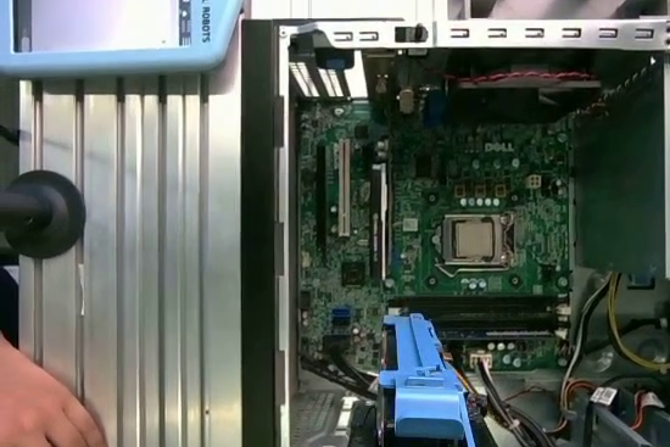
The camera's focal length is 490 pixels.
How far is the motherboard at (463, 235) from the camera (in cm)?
44.3
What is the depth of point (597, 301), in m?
0.43
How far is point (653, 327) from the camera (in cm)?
44.4
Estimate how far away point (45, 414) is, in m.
0.41
